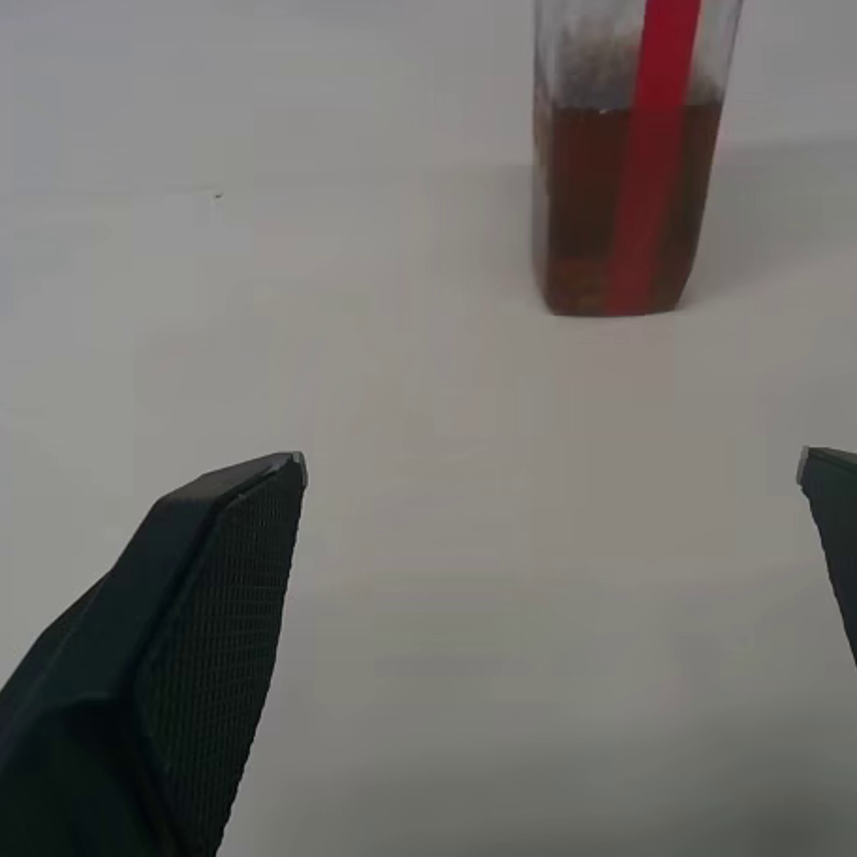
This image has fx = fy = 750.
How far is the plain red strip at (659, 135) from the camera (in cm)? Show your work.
Physical size ~ 1.2 cm
Opposite edges: (629, 131), (681, 138)
Size in the image = sqrt((681 - 629)**2 + (138 - 131)**2) = 52 px
Depth = focal length * physical size / size in the image = 750 * 1.2 / 52 = 17.3 cm
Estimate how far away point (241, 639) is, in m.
0.076
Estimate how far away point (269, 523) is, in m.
0.088
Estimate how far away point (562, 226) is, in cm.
18.9
